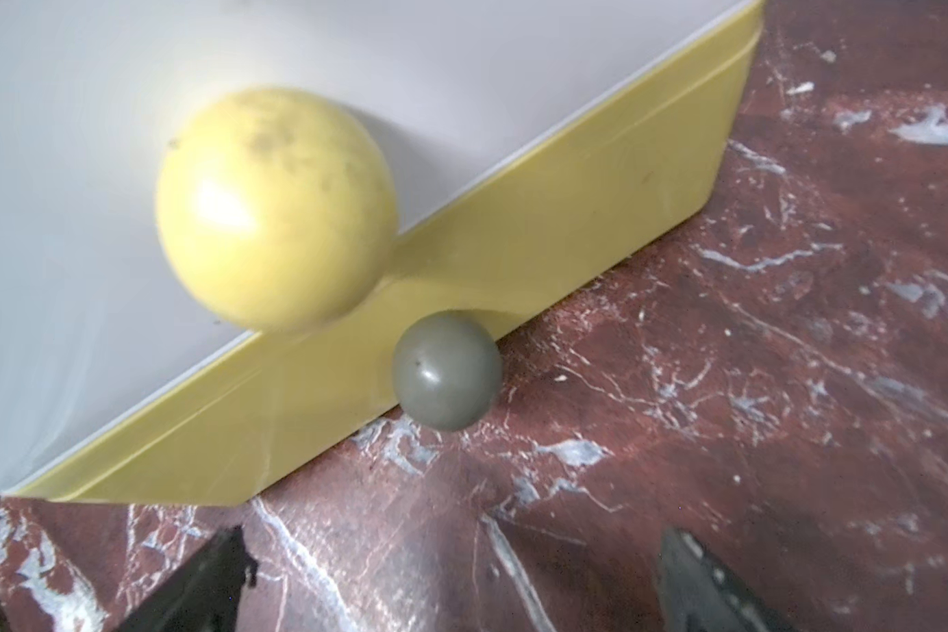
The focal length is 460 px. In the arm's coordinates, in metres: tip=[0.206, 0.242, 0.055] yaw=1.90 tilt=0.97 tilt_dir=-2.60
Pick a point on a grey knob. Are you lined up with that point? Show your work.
Grey knob: at (446, 372)
Spot straight below the gripper: (495, 550)
Offset right in the image: about 0.000 m
Offset up in the image: about 0.036 m
Image right, in the arm's axes = (cos(yaw), sin(yaw)) = (cos(1.90), sin(1.90)) = (-0.323, 0.946)
Image up, in the arm's axes = (-sin(yaw), cos(yaw)) = (-0.946, -0.323)
Move = offset right * image right + offset up * image up = 0.000 * (-0.323, 0.946) + 0.036 * (-0.946, -0.323) = (-0.034, -0.012) m
New position = tip + move = (0.206, 0.242) + (-0.034, -0.012) = (0.172, 0.230) m
Length of the move = sqrt((-0.034)^2 + (-0.012)^2) = 0.036 m
Lined up (within 0.02 m)? 0.036 >= 0.02, so no
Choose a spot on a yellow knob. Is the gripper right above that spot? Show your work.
Yellow knob: at (275, 207)
Spot straight below the gripper: (495, 550)
Offset right in the image: about 0.003 m
Offset up in the image: about 0.030 m
Image right, in the arm's axes = (cos(yaw), sin(yaw)) = (cos(1.90), sin(1.90)) = (-0.323, 0.946)
Image up, in the arm's axes = (-sin(yaw), cos(yaw)) = (-0.946, -0.323)
Move = offset right * image right + offset up * image up = 0.003 * (-0.323, 0.946) + 0.030 * (-0.946, -0.323) = (-0.029, -0.007) m
New position = tip + move = (0.206, 0.242) + (-0.029, -0.007) = (0.177, 0.235) m
Length of the move = sqrt((-0.029)^2 + (-0.007)^2) = 0.030 m
Lined up (within 0.02 m)? 0.030 >= 0.02, so no
